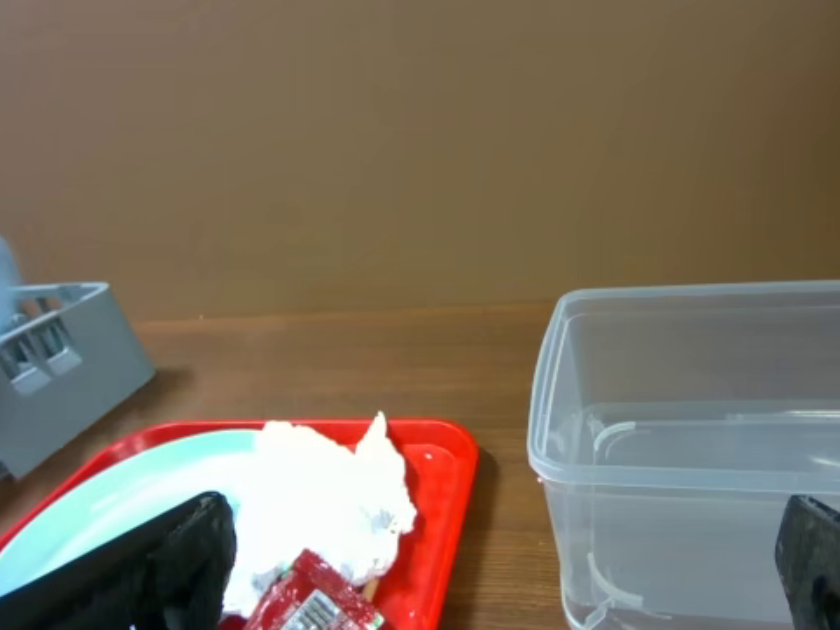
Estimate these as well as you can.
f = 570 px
Input: 170mm forward along the gripper axis — would that still leave it short of the red serving tray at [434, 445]?
Output: yes
Input: distance gripper fingertips→the pale blue plate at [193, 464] (millimeters)?
Output: 400mm
Input: I need to line up with the red serving tray. How far sideways (millimeters)?
Output: 53mm left
